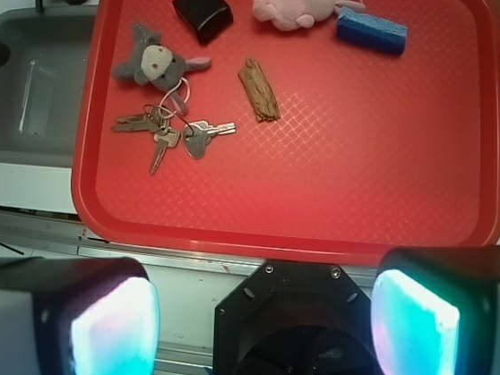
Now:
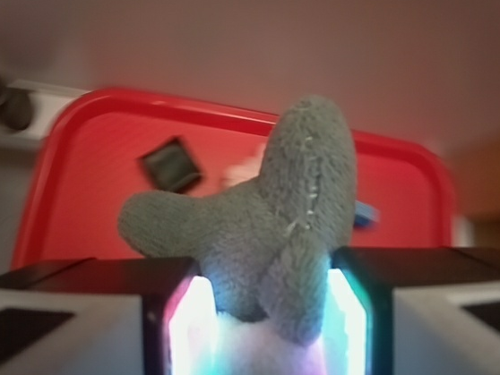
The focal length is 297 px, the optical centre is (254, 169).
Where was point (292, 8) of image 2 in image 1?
out of view
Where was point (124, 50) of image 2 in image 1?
out of view
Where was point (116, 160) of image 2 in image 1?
[159, 10]
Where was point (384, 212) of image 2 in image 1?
[420, 41]
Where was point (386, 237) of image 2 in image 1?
[422, 65]
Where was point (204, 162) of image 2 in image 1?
[236, 4]
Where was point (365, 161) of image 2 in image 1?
out of view
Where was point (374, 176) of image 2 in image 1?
[407, 8]
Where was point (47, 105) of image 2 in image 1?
out of view
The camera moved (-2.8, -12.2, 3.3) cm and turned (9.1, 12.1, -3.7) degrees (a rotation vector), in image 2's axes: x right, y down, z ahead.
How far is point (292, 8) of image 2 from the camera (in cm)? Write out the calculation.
Match in image 1: out of view, so can't triangulate
Depth by eye ~ 20.1 cm
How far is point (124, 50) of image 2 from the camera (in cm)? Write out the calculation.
Match in image 1: out of view, so can't triangulate
Depth by eye ~ 25.0 cm
